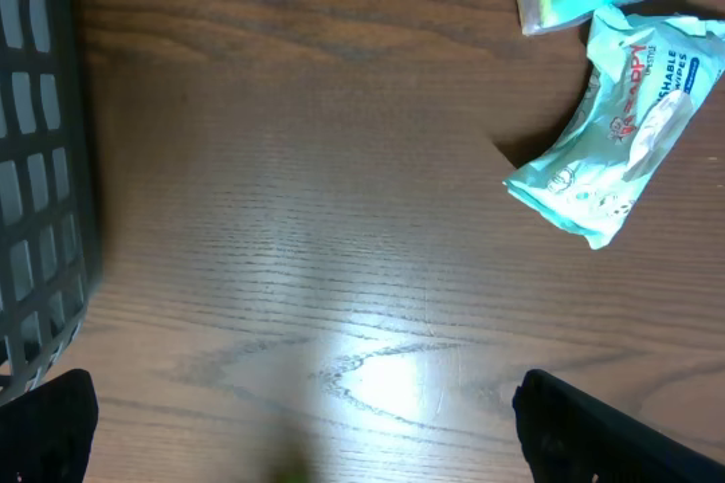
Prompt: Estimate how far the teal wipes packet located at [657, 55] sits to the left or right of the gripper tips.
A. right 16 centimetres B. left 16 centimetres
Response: A. right 16 centimetres

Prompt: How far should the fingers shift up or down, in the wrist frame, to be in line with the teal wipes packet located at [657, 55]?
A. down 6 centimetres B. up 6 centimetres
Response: B. up 6 centimetres

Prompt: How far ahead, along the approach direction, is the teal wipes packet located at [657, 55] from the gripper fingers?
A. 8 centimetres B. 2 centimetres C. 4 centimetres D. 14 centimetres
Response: D. 14 centimetres

